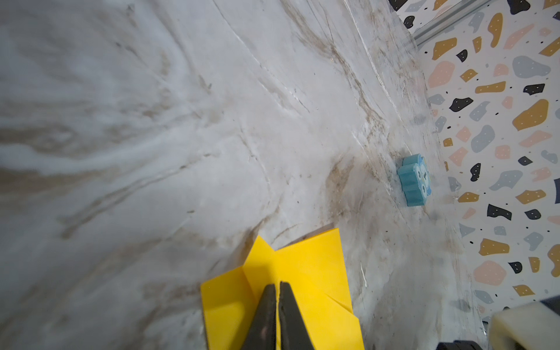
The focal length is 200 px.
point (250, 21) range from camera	12 centimeters
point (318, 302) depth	12 centimeters
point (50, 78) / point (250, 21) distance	10 centimeters
